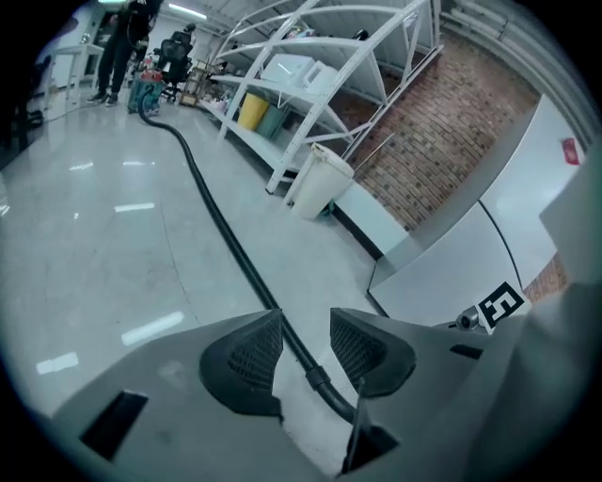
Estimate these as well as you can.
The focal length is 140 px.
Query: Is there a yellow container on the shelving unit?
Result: Yes, there is.
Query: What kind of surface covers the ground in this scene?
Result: The ground is a pale, glossy floor that reflects the overhead lights.
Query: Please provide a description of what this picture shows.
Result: A fisheye view from a gripper shows a long dark hose running across a glossy floor, with white shelving and a brick wall to the right and a person standing in the background.
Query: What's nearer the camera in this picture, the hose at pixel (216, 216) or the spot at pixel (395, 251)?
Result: Closer: the hose at pixel (216, 216)
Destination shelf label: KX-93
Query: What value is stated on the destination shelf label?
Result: The destination shelf label is KX-93.
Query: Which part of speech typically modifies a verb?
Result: An adverb.
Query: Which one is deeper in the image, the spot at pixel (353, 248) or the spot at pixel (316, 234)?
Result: That's the spot at pixel (353, 248).
